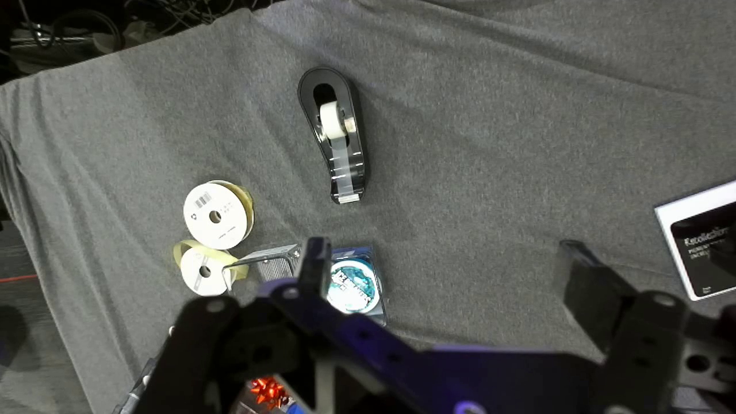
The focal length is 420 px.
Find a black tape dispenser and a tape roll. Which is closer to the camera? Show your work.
Black tape dispenser: at (328, 94), depth: about 52.5 cm
Tape roll: at (200, 260), depth: about 63.8 cm
Compare the depths: 52.5 < 63.8
Closer: black tape dispenser
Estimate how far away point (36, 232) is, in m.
0.714
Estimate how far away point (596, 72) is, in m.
0.471
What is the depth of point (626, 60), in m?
0.462
